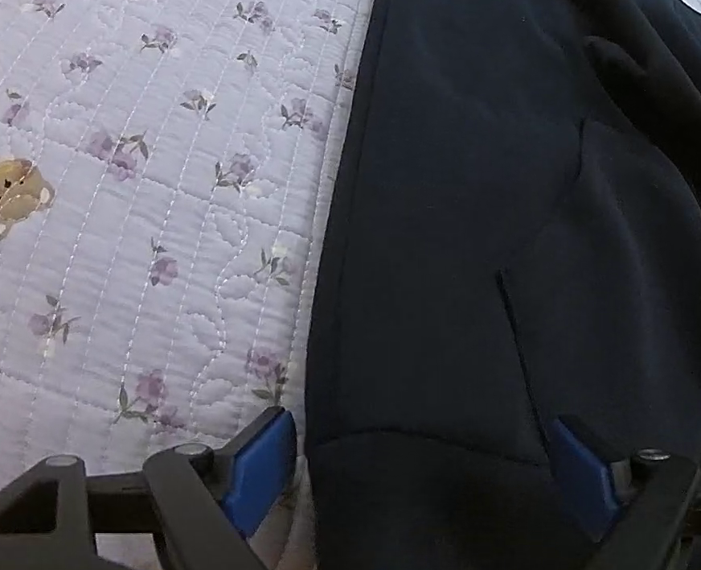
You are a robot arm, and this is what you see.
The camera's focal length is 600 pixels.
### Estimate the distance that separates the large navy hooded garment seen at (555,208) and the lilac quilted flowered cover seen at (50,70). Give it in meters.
0.186 m

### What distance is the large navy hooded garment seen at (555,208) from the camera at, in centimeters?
22.0 cm

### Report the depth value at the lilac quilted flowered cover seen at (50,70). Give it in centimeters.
16.7 cm

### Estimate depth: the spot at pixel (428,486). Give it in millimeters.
148 mm

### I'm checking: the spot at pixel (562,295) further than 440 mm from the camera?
Nope

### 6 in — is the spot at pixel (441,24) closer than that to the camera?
Nope

